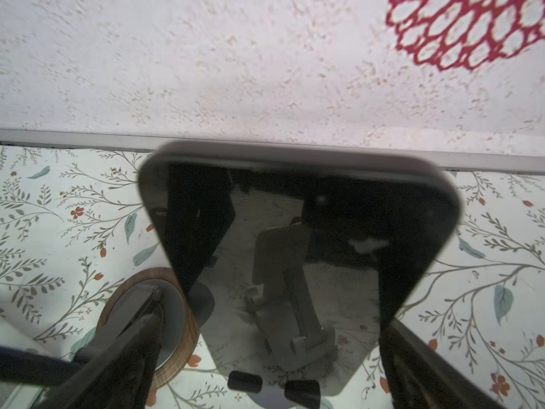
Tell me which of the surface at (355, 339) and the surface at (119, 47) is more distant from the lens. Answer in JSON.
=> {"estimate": "surface at (119, 47)"}
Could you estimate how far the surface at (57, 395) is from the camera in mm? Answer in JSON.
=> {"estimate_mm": 58}
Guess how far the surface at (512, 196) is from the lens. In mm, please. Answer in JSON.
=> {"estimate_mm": 242}
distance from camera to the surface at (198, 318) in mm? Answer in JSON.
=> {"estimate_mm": 95}
